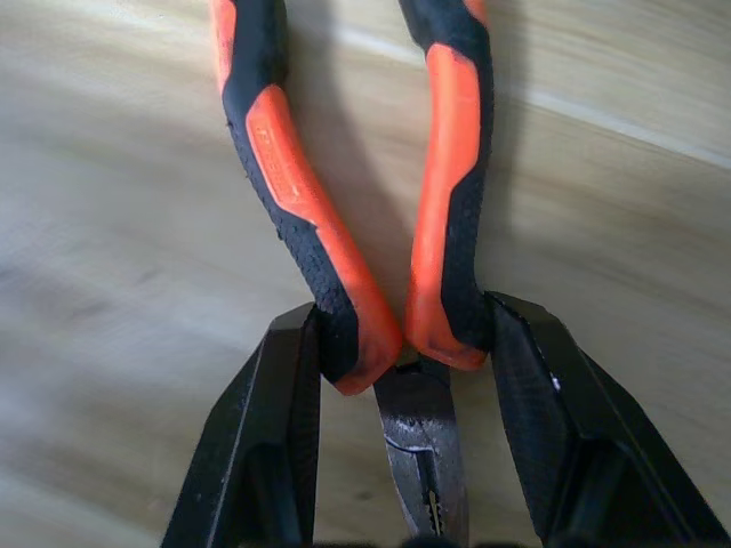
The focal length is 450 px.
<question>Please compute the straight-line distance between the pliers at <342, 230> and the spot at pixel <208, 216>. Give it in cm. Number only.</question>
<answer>3.7</answer>
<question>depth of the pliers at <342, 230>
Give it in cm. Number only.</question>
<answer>9.2</answer>
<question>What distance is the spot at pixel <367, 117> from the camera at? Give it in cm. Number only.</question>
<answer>10.7</answer>
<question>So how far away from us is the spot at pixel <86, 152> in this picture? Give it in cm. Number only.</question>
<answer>11.2</answer>
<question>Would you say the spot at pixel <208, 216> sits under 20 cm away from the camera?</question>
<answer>Yes</answer>
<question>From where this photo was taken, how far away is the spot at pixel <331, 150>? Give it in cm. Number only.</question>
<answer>10.7</answer>
